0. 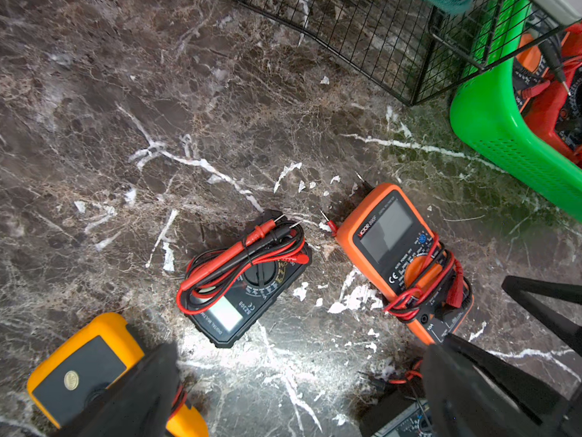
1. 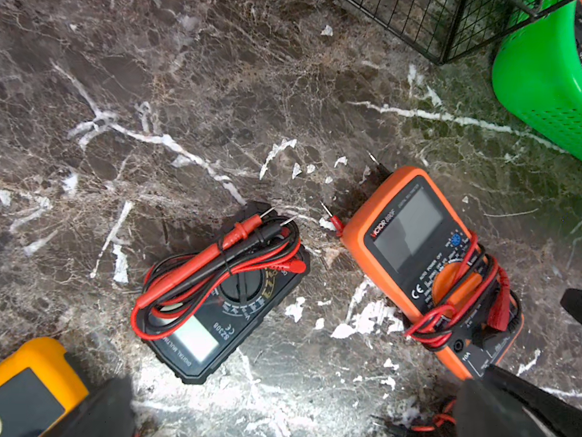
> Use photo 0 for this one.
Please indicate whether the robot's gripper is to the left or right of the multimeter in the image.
right
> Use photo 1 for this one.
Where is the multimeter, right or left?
left
